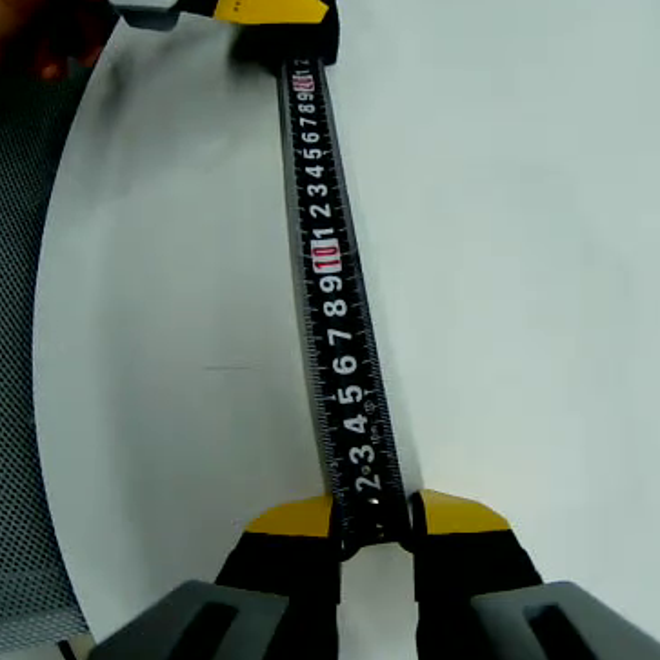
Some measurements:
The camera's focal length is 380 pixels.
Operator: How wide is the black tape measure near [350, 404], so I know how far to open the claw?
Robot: The estimated width of the black tape measure near [350, 404] is 22 millimetres.
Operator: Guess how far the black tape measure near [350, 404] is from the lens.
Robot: The distance between the lens and the black tape measure near [350, 404] is 118 millimetres.
